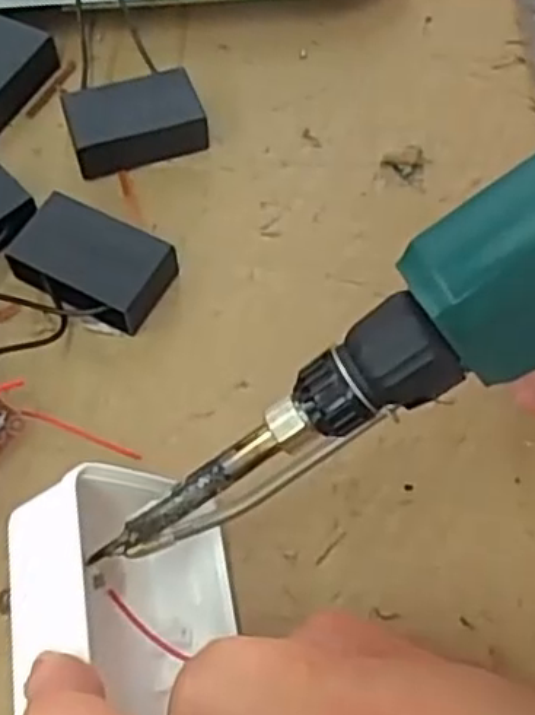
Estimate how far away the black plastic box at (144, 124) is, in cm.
32.2
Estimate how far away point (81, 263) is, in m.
0.28
